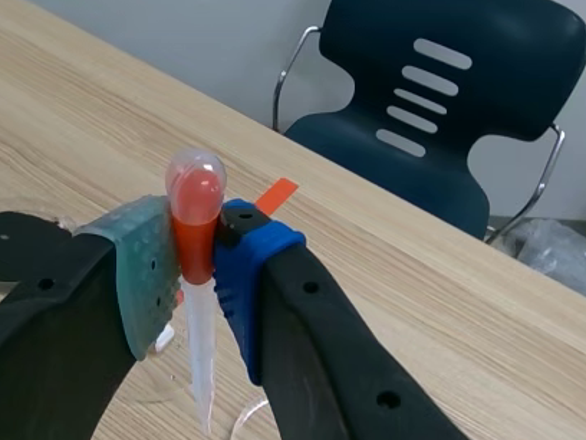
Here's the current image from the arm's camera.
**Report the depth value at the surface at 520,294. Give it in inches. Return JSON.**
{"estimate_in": 20.6}

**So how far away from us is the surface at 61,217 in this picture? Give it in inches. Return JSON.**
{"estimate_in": 17.6}

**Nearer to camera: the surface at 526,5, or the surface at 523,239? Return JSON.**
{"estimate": "surface at 526,5"}

